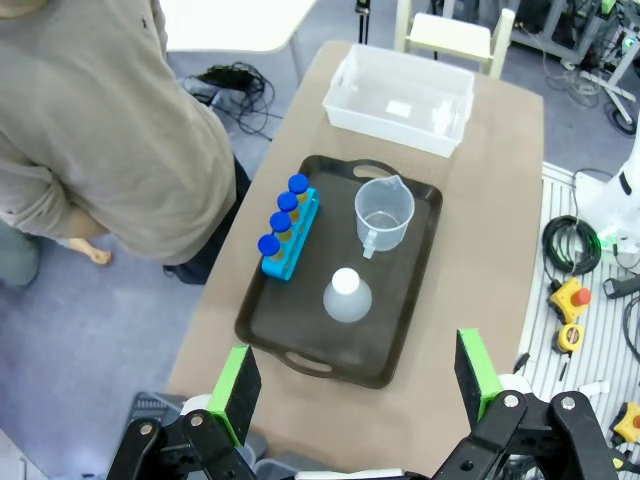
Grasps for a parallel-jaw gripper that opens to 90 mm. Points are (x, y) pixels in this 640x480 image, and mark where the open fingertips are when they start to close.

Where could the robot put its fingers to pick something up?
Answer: [[317, 284], [368, 267]]

